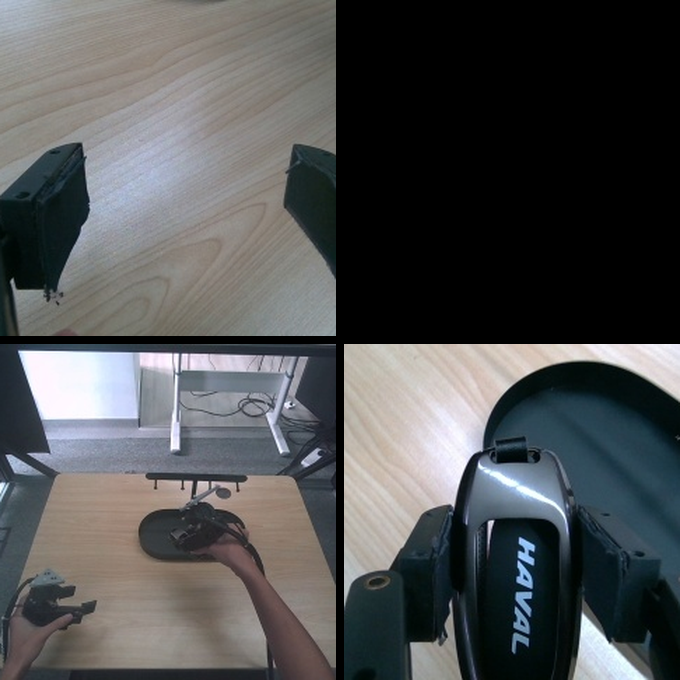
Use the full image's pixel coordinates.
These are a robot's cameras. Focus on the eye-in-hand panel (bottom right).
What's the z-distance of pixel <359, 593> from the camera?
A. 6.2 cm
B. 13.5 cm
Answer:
A. 6.2 cm
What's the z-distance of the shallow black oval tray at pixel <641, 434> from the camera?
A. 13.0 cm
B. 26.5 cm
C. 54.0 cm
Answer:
B. 26.5 cm
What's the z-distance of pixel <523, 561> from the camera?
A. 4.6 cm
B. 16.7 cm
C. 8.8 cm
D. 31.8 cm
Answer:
C. 8.8 cm
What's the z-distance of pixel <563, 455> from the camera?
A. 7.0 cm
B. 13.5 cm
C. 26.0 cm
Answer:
C. 26.0 cm
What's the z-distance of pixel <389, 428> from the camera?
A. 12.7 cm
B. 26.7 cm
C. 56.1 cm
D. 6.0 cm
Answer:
B. 26.7 cm
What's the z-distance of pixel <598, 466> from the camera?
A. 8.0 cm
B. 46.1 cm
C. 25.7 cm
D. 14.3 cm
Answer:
C. 25.7 cm
